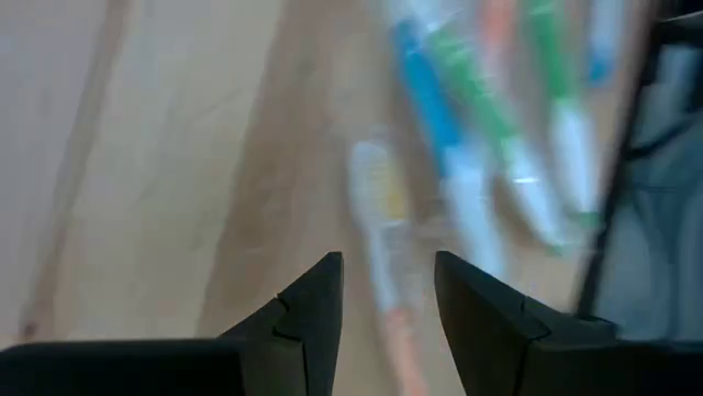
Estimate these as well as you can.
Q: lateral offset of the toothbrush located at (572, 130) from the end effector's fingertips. Right by 0.095 m.
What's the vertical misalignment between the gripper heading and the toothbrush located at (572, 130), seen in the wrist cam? Up by 0.029 m.
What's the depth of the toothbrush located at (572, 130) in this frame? 0.171 m.
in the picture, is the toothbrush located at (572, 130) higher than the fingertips Yes.
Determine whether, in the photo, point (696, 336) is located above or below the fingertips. Below.
